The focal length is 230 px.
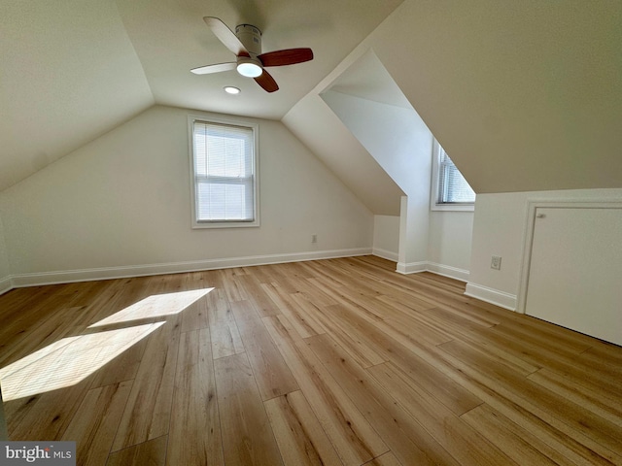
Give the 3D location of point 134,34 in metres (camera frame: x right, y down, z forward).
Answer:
(-1.33, -1.50, 1.76)

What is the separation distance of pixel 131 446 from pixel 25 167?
294 centimetres

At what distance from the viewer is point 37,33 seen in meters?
1.34

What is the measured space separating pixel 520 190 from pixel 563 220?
38cm

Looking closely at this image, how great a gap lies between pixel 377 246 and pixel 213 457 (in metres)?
3.94

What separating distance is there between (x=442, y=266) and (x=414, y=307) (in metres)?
1.34

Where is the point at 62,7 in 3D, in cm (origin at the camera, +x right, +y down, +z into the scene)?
(-139, -127, 131)

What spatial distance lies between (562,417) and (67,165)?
4487 mm

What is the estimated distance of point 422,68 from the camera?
1.81 meters

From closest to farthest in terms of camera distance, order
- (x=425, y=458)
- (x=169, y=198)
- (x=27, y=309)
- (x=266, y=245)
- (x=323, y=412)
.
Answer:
(x=425, y=458), (x=323, y=412), (x=27, y=309), (x=169, y=198), (x=266, y=245)

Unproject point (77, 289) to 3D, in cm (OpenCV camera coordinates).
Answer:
(-254, 62, 254)

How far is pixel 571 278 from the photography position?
5.97 ft

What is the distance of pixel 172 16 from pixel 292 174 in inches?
92.1

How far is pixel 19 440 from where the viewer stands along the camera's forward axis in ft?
3.00

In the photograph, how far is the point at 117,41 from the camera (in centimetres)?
175

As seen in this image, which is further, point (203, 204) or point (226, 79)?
point (203, 204)

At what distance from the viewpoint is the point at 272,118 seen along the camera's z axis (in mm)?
3562

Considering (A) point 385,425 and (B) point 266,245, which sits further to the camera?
(B) point 266,245

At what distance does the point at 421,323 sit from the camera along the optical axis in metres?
1.88

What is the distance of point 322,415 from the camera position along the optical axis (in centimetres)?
106

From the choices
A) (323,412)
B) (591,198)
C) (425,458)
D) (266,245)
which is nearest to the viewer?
(425,458)

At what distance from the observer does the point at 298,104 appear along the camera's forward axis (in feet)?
9.91
